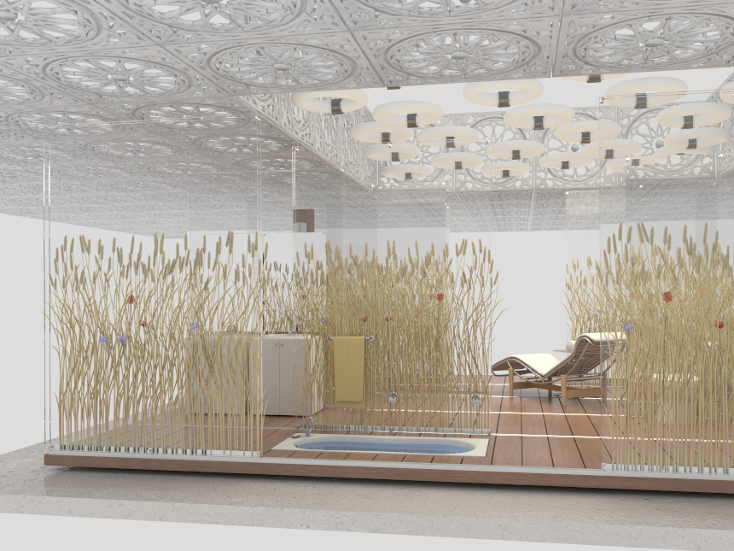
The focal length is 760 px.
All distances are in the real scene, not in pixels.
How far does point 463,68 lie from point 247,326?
2451 mm

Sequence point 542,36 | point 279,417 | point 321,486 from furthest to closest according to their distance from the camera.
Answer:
point 279,417 → point 321,486 → point 542,36

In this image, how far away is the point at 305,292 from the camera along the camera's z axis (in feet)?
22.8

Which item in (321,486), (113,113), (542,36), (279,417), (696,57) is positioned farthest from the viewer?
(279,417)

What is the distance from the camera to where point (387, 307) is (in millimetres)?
6804

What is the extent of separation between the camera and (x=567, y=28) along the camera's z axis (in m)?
4.48

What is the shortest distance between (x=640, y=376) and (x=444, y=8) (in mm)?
2786

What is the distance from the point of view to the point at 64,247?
606 cm

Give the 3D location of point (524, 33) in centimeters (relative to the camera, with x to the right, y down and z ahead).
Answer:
(94, -145, 456)

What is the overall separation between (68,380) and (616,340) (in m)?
4.20

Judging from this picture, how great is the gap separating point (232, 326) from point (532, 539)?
2645 mm

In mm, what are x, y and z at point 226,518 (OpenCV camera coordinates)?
(-938, 1626, 5032)

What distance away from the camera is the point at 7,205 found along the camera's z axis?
13016mm

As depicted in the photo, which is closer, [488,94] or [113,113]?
[113,113]

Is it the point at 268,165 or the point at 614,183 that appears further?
the point at 268,165

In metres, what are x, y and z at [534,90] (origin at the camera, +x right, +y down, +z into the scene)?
(1.46, -1.61, 6.60)

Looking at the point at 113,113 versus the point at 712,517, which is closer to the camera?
the point at 712,517

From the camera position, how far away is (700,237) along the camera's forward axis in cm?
512

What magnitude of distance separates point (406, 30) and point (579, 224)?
6239 mm

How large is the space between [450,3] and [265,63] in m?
1.54

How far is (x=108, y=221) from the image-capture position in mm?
5994

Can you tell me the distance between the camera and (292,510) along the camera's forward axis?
4945mm

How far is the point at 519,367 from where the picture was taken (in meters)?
9.66
